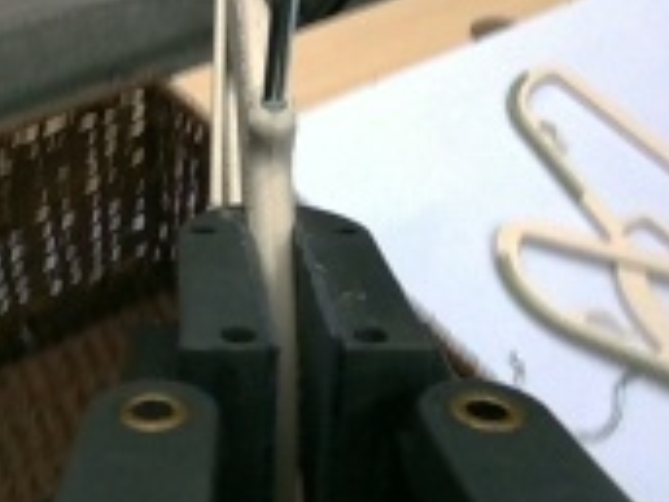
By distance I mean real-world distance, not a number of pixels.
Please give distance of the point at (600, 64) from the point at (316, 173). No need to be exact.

Approx. 237 mm

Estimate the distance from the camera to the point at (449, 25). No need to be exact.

Approx. 660 mm

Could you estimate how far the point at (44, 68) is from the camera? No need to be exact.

Approx. 1550 mm

